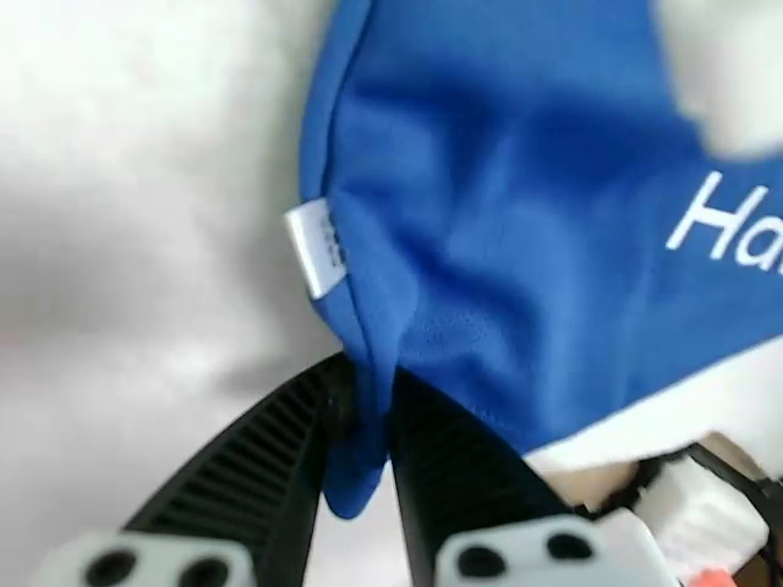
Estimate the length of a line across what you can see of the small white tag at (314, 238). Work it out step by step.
Actual size ≈ 1.8 cm
Opposite edges: (303, 205), (331, 288)
Size in the image = √((331 − 303)² + (288 − 205)²) = 88 px
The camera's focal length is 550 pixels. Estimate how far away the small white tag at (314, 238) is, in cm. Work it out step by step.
Distance from the camera = focal length × actual size ÷ size in the image = 550 × 1.8 ÷ 88 = 11.2 cm
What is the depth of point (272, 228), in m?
0.12
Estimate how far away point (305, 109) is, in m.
0.10
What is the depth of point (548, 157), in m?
0.12
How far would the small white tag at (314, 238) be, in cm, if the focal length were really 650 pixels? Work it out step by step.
Distance from the camera = focal length × actual size ÷ size in the image = 650 × 1.8 ÷ 88 = 13.3 cm
